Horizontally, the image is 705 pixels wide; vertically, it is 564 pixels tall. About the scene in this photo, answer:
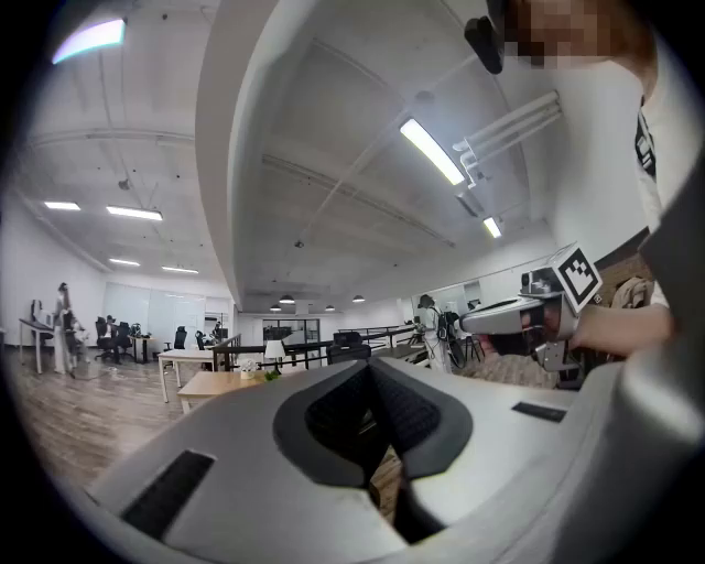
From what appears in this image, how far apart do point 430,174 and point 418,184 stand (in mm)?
259

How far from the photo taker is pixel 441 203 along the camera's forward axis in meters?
2.781

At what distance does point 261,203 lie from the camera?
8.186 feet

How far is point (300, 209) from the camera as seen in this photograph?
2829mm

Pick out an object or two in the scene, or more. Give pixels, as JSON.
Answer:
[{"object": "desk", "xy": [215, 382]}]

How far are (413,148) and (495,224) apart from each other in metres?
2.199

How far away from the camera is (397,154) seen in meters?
1.876

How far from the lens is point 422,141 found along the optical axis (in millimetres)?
1276

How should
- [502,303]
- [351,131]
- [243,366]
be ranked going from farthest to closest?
1. [351,131]
2. [243,366]
3. [502,303]

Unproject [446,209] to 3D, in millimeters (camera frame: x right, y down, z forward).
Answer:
(1735, -1358, 2967)

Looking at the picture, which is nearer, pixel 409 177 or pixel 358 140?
pixel 358 140

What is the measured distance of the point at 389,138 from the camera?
1.642 m

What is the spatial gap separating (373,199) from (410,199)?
0.653 meters

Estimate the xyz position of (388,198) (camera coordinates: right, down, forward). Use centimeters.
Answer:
(49.5, -137.1, 270.1)

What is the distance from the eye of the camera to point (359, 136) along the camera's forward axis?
1.627 m

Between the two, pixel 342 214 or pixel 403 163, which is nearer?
pixel 403 163

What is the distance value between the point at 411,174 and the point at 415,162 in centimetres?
22.1

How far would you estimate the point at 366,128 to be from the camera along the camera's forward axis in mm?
1534
